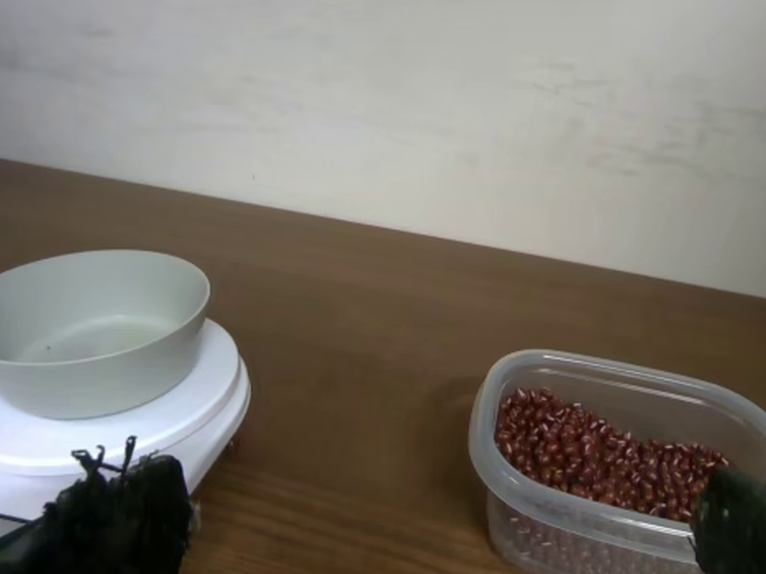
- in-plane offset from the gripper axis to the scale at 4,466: Left: 213mm and down: 108mm
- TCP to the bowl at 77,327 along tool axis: 218mm
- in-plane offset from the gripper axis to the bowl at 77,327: Left: 234mm and down: 85mm
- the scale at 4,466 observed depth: 251mm
